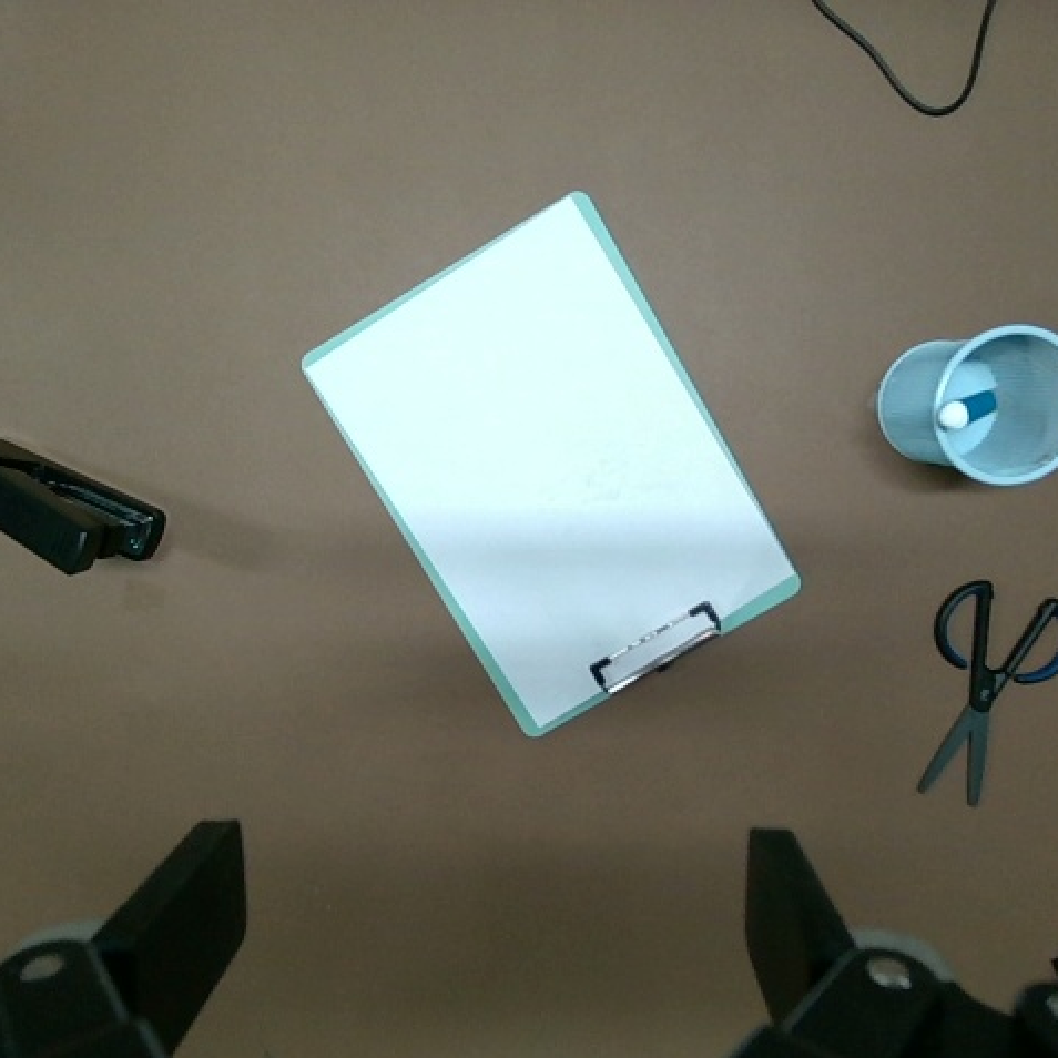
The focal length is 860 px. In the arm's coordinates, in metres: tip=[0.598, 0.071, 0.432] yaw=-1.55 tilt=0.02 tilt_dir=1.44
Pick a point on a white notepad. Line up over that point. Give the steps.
White notepad: pixel (517, 409)
Going straight down, the gripper lands at: (552, 552)
Offset right in the image ≈ -0.023 m
Offset up in the image ≈ 0.098 m
Image right, in the arm's axes = (cos(yaw), sin(yaw)) = (cos(-1.55), sin(-1.55)) = (0.021, -1.000)
Image up, in the arm's axes = (-sin(yaw), cos(yaw)) = (1.000, 0.021)
Move = offset right × image right + offset up × image up = -0.023 × (0.021, -1.000) + 0.098 × (1.000, 0.021) = (0.098, 0.025) m
Target = tip + move = (0.598, 0.071) + (0.098, 0.025) = (0.696, 0.096) m
Length of the move = √(0.098² + 0.025²) = 0.101 m
Lined up already (within 0.02 m)? 0.101 ≥ 0.02, so no
